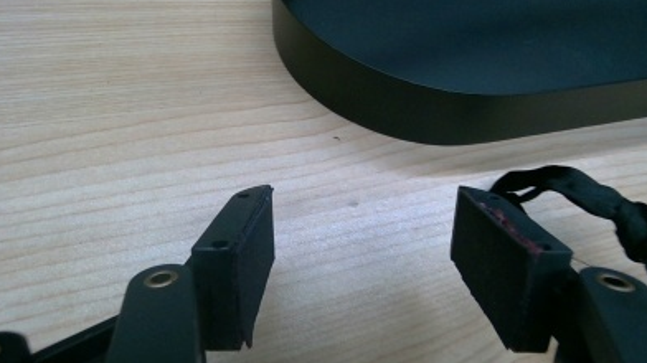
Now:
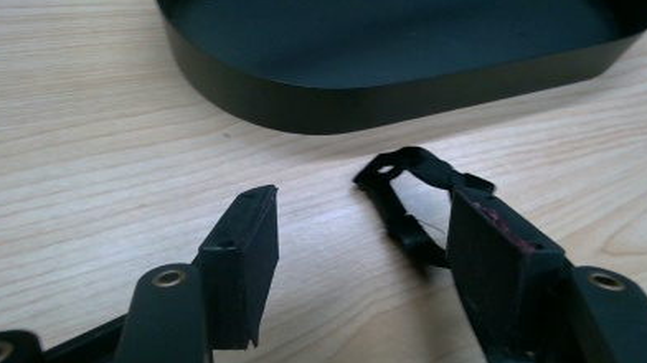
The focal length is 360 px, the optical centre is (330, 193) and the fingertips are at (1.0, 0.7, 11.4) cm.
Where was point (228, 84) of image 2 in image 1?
[337, 79]
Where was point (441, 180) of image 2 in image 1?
[606, 209]
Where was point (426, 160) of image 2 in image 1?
[582, 184]
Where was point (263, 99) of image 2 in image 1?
[374, 99]
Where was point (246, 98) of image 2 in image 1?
[357, 96]
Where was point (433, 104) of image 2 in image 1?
[557, 120]
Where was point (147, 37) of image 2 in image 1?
[251, 29]
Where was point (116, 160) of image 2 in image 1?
[219, 157]
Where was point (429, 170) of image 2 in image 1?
[590, 196]
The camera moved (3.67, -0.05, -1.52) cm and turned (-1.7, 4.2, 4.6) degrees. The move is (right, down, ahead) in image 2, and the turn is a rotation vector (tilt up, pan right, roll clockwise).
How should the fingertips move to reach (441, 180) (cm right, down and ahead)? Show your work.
Same point in image 1: (606, 209)
Lens distortion: small
Without the rotation = (606, 209) rotated by (1.7, -4.2, -4.6) degrees = (566, 178)
Disparity in x = 566 - 441 = 125 px
Pixels from centre = 566 - 330 = 236 px
Depth = (focal length * move right - pixels from centre * move ahead) / disparity = (360 * 3.67 - 236 * (-1.52)) / 125 = (1321.2 - (-358.72)) / 125 = 1679.92 / 125 = 13.4 cm
Right of the camera = (x - centre x) * depth / focal length = (441 - 330) * 13.4 / 360 = 4.1 cm
Down from the camera = (y - centre y) * depth / focal length = (180 - 193) * 13.4 / 360 = -0.5 cm
Offset = (right, down, depth) - fingertips = (4.1, -0.5, 13.4) - (1.0, 0.7, 11.4) = (3.1, -1.2, 2.0) cm
Is that point where the fingertips would close? no
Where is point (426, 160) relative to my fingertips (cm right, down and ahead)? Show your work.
Same point in image 1: (582, 184)
Lens distortion: small
Without the rotation = (582, 184) rotated by (1.7, -4.2, -4.6) degrees = (543, 156)
Disparity in x = 543 - 426 = 117 px
Pixels from centre = 543 - 330 = 213 px
Depth = (focal length * move right - pixels from centre * move ahead) / disparity = (360 * 3.67 - 213 * (-1.52)) / 117 = (1321.2 - (-323.76)) / 117 = 1644.96 / 117 = 14.1 cm
Right of the camera = (x - centre x) * depth / focal length = (426 - 330) * 14.1 / 360 = 3.8 cm
Down from the camera = (y - centre y) * depth / focal length = (160 - 193) * 14.1 / 360 = -1.3 cm
Offset = (right, down, depth) - fingertips = (3.8, -1.3, 14.1) - (1.0, 0.7, 11.4) = (2.8, -2.0, 2.7) cm
Is that point where the fingertips would close? no
